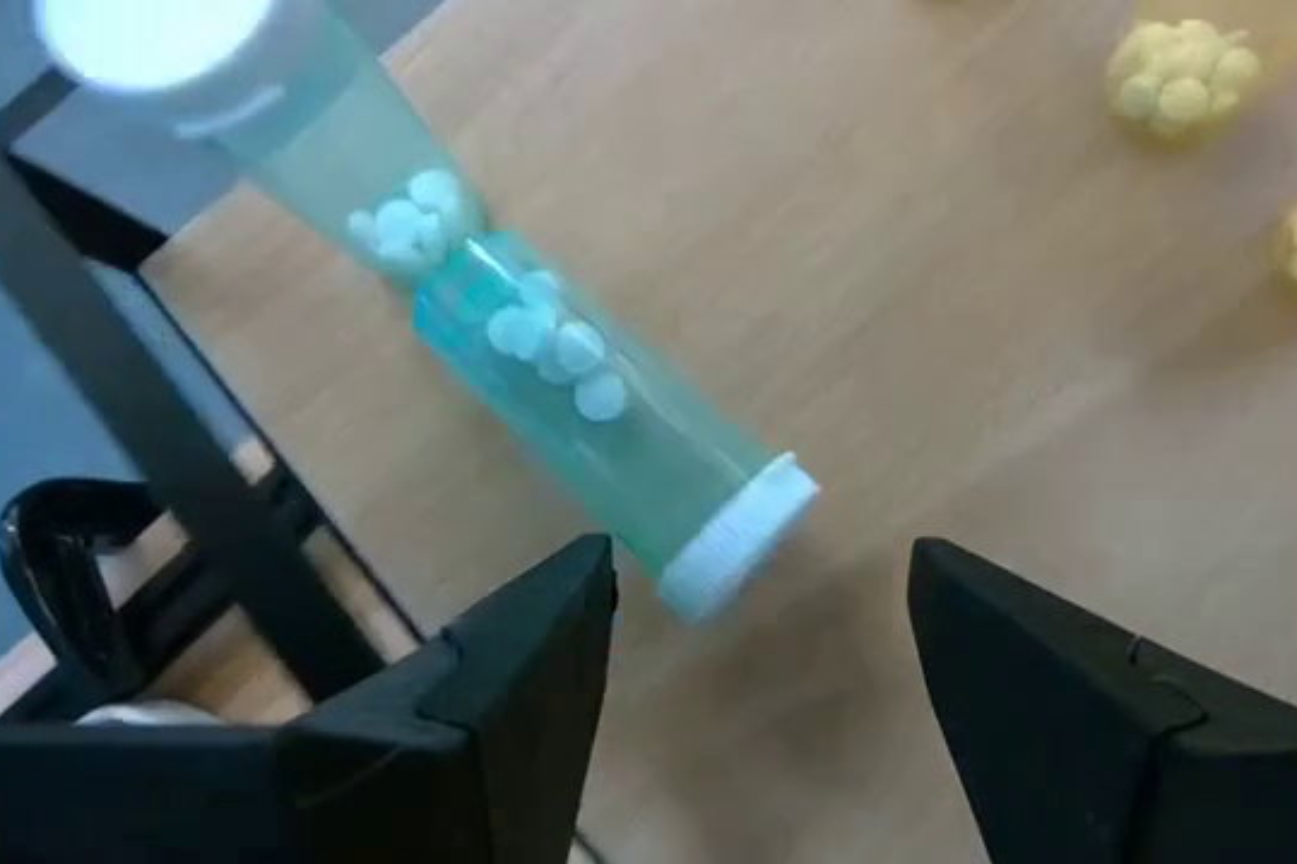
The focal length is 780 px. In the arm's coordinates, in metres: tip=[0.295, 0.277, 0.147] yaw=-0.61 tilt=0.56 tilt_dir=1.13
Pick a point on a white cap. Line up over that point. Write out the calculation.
White cap: at (708, 573)
Where the gripper would land: (778, 577)
Gap right in the picture ≈ -0.009 m
Gap up in the picture ≈ 0.000 m
Picture right, in the arm's axes = (cos(yaw), sin(yaw)) = (cos(-0.61), sin(-0.61)) = (0.820, -0.573)
Picture up, in the arm's axes = (-sin(yaw), cos(yaw)) = (0.573, 0.820)
Move = gap right * picture right + gap up * picture up = -0.009 * (0.820, -0.573) + 0.000 * (0.573, 0.820) = (-0.007, 0.005) m
Goal = tip + move = (0.295, 0.277) + (-0.007, 0.005) = (0.288, 0.282) m
Distance to move = sqrt((-0.007)^2 + 0.005^2) = 0.009 m
Lined up before moving (within 0.02 m)? 0.009 < 0.02, so yes
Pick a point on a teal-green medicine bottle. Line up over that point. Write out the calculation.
Teal-green medicine bottle: at (253, 73)
Where the gripper would land: (778, 577)
Gap right in the picture ≈ -0.048 m
Gap up in the picture ≈ 0.047 m
Picture right, in the arm's axes = (cos(yaw), sin(yaw)) = (cos(-0.61), sin(-0.61)) = (0.820, -0.573)
Picture up, in the arm's axes = (-sin(yaw), cos(yaw)) = (0.573, 0.820)
Move = gap right * picture right + gap up * picture up = -0.048 * (0.820, -0.573) + 0.047 * (0.573, 0.820) = (-0.012, 0.066) m
Goal = tip + move = (0.295, 0.277) + (-0.012, 0.066) = (0.283, 0.343) m
Distance to move = sqrt((-0.012)^2 + 0.066^2) = 0.067 m
Lined up before moving (within 0.02 m)? 0.067 >= 0.02, so no
